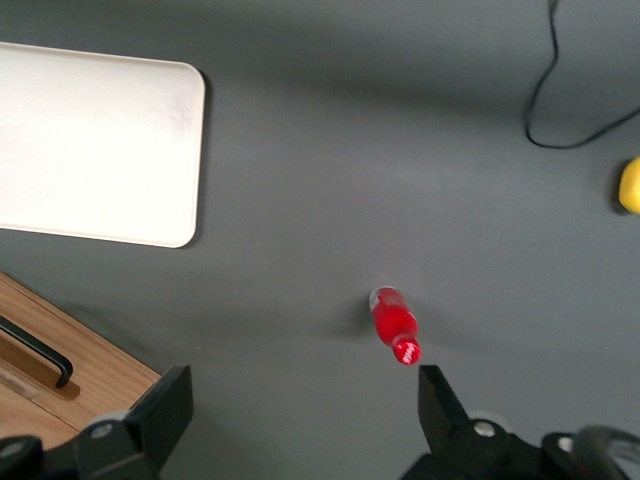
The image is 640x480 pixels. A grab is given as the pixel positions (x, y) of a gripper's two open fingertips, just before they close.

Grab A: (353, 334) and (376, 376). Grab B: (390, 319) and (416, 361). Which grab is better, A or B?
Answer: B

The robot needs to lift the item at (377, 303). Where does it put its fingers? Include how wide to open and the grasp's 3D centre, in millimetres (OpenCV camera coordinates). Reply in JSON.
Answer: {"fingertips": [[374, 349], [427, 325]], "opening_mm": 66, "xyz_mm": [87, 111, 441]}

